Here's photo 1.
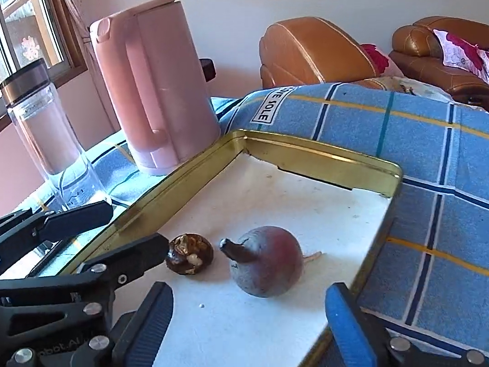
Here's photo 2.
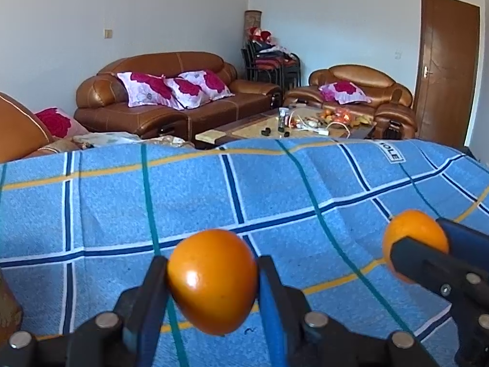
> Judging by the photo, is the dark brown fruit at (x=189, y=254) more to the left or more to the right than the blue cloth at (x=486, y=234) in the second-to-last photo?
Left
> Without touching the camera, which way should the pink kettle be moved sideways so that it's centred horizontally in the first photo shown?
Right
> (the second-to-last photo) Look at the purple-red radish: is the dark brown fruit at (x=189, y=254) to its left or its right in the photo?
Left
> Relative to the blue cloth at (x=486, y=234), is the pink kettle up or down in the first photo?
Up
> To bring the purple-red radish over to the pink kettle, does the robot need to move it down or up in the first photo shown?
Up
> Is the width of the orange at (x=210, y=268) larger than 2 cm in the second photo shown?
Yep
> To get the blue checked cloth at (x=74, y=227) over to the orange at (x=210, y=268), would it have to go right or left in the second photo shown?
Right
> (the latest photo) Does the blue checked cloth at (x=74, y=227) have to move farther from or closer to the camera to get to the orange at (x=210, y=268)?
Closer
